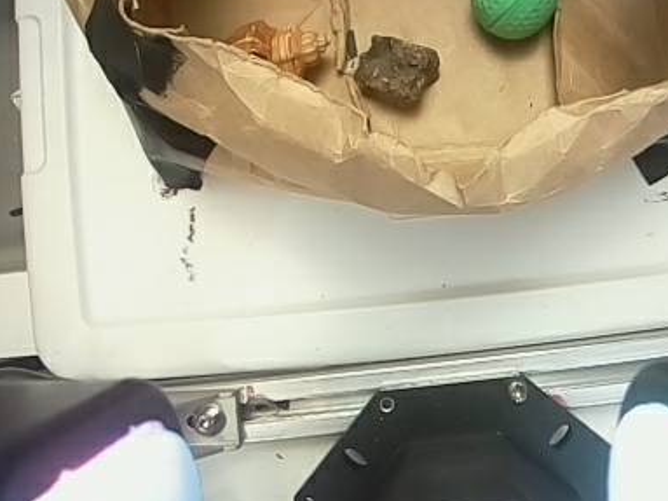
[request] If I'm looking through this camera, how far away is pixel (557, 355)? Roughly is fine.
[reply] approximately 11 inches
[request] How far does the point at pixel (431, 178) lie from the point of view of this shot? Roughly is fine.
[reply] approximately 6 inches
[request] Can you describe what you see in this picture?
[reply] A brown paper bag with its top open sits on a white surface, holding a green ball, a dark rock-like lump and an orange-brown ridged object, with black gripper parts at the bottom of the view.
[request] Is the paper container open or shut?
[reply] It is open, so its contents can be seen.
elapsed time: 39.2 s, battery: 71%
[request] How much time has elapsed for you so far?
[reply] 39.2 seconds
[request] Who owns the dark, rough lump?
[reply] I can't tell from the photo.
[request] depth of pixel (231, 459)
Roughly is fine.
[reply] approximately 11 inches
